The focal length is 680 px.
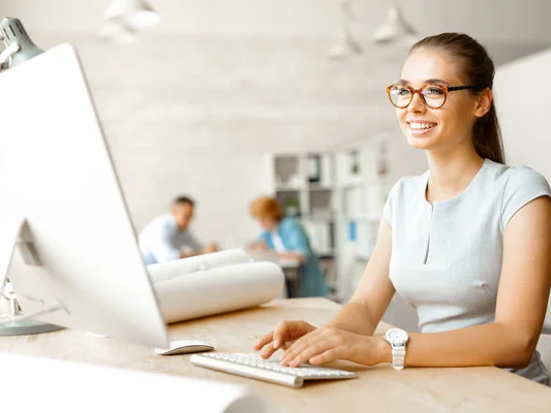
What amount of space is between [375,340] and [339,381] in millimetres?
135

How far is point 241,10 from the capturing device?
9.51 m

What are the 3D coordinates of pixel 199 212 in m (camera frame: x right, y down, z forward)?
(-1.09, 0.08, 9.76)

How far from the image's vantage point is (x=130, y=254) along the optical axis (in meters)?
0.83

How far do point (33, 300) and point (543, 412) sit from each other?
83 centimetres

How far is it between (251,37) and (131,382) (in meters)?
9.24

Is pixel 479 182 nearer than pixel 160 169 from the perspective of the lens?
Yes

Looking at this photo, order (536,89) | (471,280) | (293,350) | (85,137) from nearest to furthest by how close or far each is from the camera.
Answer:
(85,137)
(293,350)
(471,280)
(536,89)

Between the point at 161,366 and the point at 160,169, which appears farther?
the point at 160,169

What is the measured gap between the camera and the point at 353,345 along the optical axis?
111 centimetres

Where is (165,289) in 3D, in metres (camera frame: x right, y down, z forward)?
(-0.27, 0.20, 1.66)

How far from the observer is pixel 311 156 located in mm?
9721

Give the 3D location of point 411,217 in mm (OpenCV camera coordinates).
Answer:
(300, 24, 1499)

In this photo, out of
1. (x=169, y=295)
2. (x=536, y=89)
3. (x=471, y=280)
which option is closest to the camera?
(x=471, y=280)

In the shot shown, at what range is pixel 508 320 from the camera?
1210mm

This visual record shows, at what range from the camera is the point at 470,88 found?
1.43 meters

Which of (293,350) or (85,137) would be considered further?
(293,350)

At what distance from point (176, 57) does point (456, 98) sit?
8.40 meters

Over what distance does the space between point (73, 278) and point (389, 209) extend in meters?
0.84

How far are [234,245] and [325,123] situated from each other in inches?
87.4

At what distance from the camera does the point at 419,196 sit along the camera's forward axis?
152cm

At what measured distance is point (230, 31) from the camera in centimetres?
950

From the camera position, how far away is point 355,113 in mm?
10003
